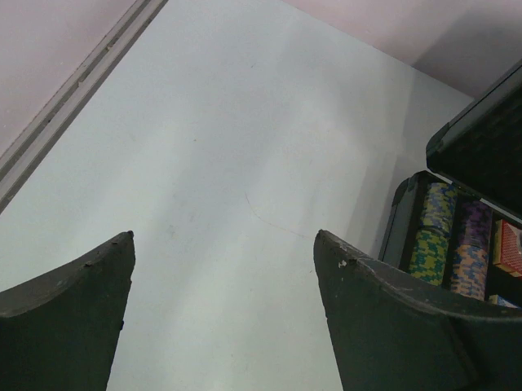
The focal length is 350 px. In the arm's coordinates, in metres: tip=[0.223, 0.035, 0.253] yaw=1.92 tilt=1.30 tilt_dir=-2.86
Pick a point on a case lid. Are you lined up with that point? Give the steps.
Case lid: pixel (499, 150)
Where the gripper would land if lowered straight down: (177, 308)
Error right in the picture ≈ 0.361 m
Error up in the picture ≈ 0.172 m
Picture right, in the arm's axes = (cos(yaw), sin(yaw)) = (cos(1.92), sin(1.92)) = (-0.342, 0.940)
Picture up, in the arm's axes = (-sin(yaw), cos(yaw)) = (-0.940, -0.342)
Move = error right × picture right + error up × picture up = 0.361 × (-0.342, 0.940) + 0.172 × (-0.940, -0.342) = (-0.285, 0.281) m
Goal = tip + move = (0.223, 0.035) + (-0.285, 0.281) = (-0.062, 0.316) m
Length of the move = √((-0.285)² + 0.281²) = 0.400 m
Lined up (within 0.02 m)? 0.400 ≥ 0.02, so no
